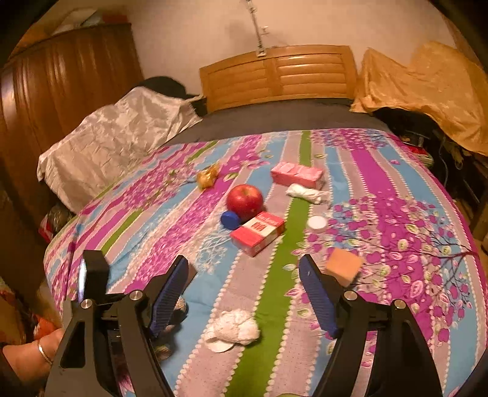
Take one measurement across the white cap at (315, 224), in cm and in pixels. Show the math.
Real size ~ 4.0 cm
Edge pixels: (306, 224), (328, 224)
Size in pixels = 328 - 306 = 22 px
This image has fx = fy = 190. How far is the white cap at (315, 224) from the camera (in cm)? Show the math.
Depth = focal length * real size / size in pixels = 190 * 4.0 / 22 = 34.5 cm
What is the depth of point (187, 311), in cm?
24.6
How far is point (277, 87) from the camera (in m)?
1.43
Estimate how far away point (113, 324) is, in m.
0.06
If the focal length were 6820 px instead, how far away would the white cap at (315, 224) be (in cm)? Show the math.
Depth = focal length * real size / size in pixels = 6820 * 4.0 / 22 = 1240.0 cm
